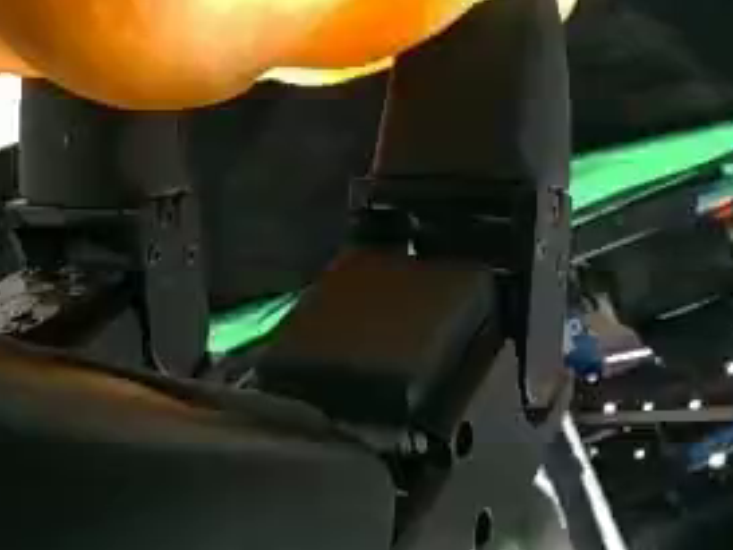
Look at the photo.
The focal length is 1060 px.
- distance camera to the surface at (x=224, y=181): 86.5 centimetres
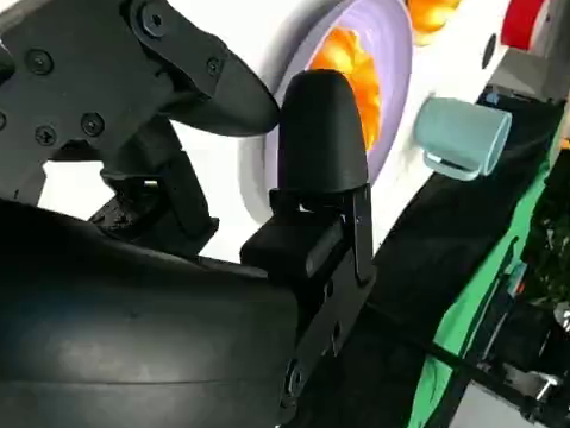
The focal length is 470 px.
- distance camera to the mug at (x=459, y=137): 52.2 centimetres
